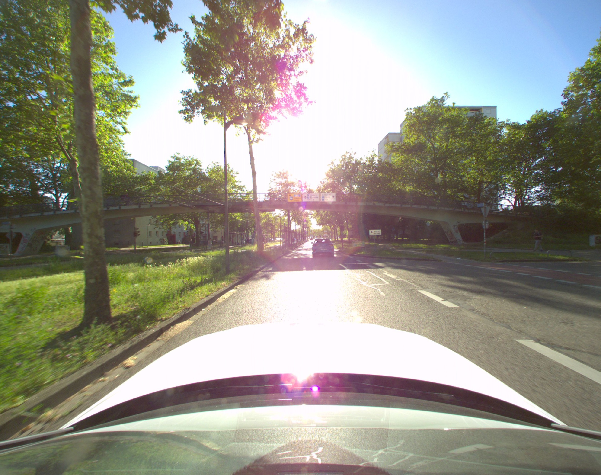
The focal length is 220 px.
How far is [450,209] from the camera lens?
27186 millimetres

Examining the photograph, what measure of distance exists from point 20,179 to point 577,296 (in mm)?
45287

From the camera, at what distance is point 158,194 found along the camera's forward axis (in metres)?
46.3

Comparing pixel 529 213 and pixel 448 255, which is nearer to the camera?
pixel 448 255

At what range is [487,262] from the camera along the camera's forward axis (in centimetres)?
1208

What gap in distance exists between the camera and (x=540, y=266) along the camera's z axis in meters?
10.0

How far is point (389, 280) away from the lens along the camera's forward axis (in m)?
7.69

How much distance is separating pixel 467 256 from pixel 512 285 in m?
9.36

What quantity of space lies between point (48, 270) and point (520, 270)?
21.0 m

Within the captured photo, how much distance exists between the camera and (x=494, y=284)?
21.6 feet

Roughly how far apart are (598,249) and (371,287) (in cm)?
2314

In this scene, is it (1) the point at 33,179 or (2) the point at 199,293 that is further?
(1) the point at 33,179

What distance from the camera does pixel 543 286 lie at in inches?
247

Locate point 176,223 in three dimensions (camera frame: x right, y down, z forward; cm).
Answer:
(-2174, -211, 3815)

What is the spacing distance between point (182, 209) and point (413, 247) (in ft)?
88.4

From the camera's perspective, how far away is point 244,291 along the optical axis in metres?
6.43

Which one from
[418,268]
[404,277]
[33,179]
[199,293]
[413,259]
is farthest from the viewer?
[33,179]

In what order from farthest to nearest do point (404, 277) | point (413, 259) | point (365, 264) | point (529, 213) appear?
point (529, 213) → point (413, 259) → point (365, 264) → point (404, 277)

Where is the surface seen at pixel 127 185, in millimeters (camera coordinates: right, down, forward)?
(-24907, -7076, 31691)

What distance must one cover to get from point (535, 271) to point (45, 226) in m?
42.0

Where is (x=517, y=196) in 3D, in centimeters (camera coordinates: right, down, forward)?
(3285, -602, 3463)

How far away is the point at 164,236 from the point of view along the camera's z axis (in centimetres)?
5792

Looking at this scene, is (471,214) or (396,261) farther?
(471,214)
